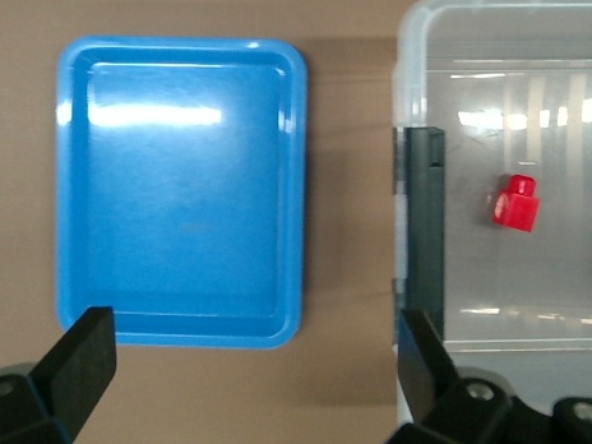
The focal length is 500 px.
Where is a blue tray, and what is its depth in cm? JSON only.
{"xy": [183, 130], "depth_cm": 55.0}
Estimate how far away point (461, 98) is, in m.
0.546
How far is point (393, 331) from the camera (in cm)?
55.9
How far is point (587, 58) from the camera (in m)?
0.538
